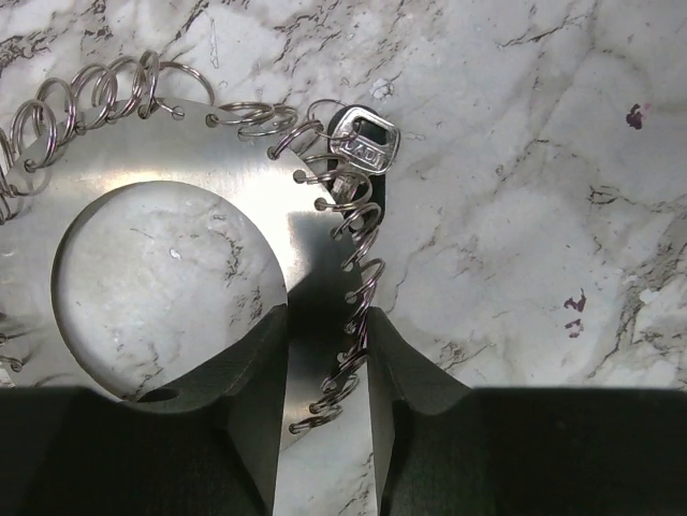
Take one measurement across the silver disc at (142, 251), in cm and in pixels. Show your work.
Actual size ≈ 12.2 cm
Opposite edges: (11, 221), (343, 299)
Apparent size = sqrt((343 - 11)^2 + (299 - 221)^2) = 341 px
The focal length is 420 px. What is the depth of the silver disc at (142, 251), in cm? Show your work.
Depth = focal length * actual size / apparent size = 420 * 12.2 / 341 = 15.0 cm
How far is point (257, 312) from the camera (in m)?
0.166
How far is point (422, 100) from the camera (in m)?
0.159
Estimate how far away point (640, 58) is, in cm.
16.5
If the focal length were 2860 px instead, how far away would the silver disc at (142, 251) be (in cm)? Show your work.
Depth = focal length * actual size / apparent size = 2860 * 12.2 / 341 = 102.3 cm
